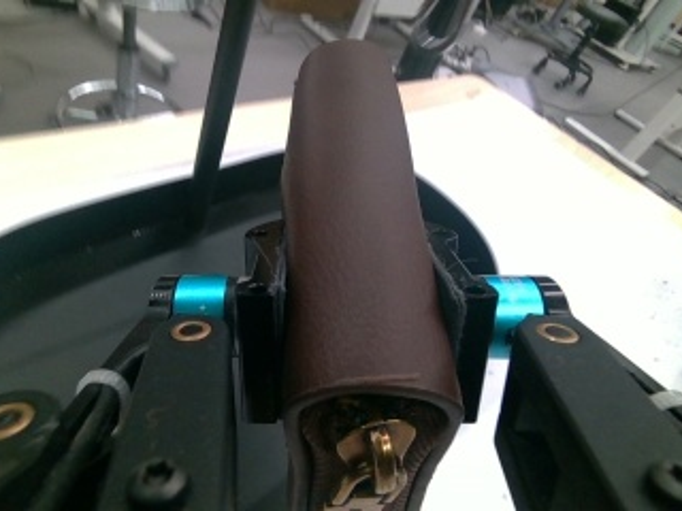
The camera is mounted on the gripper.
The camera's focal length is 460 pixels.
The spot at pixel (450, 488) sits 20.6 centimeters from the camera.
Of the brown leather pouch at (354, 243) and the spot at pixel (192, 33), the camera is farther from the spot at pixel (192, 33).
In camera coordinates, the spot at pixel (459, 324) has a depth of 8.3 centimeters.
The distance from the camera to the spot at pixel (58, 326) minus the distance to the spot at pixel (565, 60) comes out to -305.6 centimeters.
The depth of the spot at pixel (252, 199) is 28.4 centimeters.
